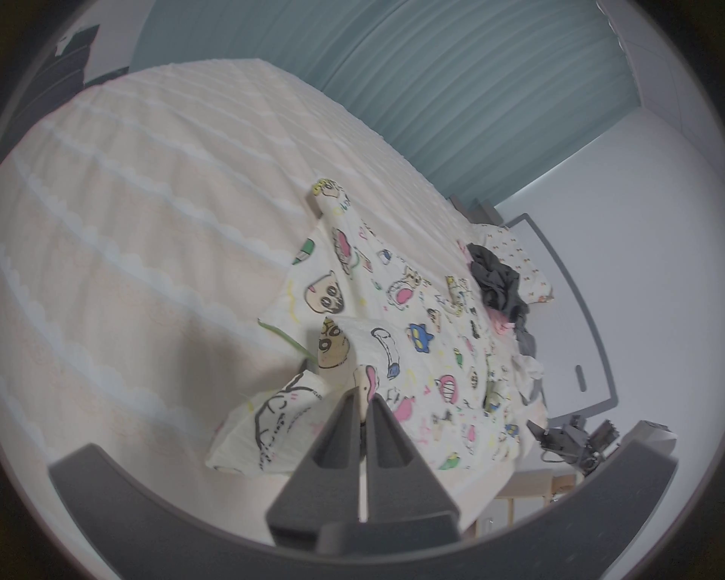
extra camera distance point [532, 226] compared to point [312, 201]: 93.1 cm
viewer distance to point [340, 230]: 21.4 cm
depth of point [410, 312]: 27.2 cm
farther from camera (point [392, 164] vs point [272, 264]): Point [392, 164]
distance from point [532, 226] to point [312, 201]: 171.7 cm
